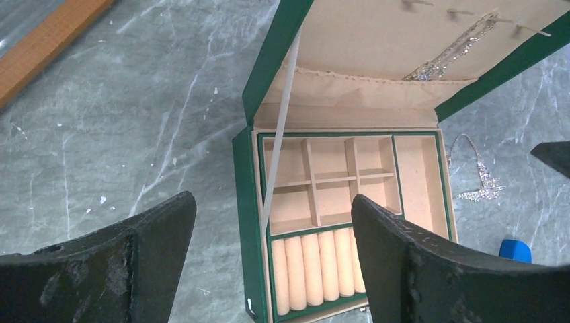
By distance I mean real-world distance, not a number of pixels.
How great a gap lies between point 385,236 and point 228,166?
0.215m

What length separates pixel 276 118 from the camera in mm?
256

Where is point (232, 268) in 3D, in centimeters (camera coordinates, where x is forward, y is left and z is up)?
(28.2, 5.1, -10.3)

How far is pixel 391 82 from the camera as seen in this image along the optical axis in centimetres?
24.8

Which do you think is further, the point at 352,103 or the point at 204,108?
the point at 204,108

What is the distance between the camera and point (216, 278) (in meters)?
0.275

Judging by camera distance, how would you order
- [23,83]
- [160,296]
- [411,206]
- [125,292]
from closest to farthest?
[125,292], [160,296], [23,83], [411,206]

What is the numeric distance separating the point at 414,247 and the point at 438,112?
29.3 centimetres

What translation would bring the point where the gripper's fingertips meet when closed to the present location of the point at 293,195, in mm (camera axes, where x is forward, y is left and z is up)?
(117, -14, -12)

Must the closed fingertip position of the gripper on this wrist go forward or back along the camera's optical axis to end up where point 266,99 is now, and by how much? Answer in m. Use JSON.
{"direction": "forward", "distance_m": 0.090}

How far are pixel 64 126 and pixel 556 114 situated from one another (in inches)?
30.45

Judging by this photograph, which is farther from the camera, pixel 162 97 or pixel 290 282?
pixel 162 97

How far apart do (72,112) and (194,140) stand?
10.3cm

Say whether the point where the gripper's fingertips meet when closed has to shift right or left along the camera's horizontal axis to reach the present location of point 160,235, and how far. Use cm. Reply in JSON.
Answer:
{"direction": "left", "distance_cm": 3.9}

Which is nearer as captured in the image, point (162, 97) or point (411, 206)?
point (162, 97)

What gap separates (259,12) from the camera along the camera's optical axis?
32.7 centimetres

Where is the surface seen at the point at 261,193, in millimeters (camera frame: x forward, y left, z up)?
(240, 18, -25)

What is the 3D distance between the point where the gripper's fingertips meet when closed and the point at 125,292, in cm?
8.0

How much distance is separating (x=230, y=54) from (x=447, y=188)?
0.280 metres

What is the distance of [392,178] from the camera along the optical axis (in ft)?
1.020

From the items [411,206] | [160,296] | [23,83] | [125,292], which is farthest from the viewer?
[411,206]

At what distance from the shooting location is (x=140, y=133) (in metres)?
0.265

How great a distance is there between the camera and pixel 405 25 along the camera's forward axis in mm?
195

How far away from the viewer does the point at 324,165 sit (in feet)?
0.939

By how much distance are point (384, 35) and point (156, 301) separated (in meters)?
0.203

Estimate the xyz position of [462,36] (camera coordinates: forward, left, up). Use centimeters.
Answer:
(21.8, -13.6, 9.6)

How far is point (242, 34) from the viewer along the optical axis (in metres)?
0.316
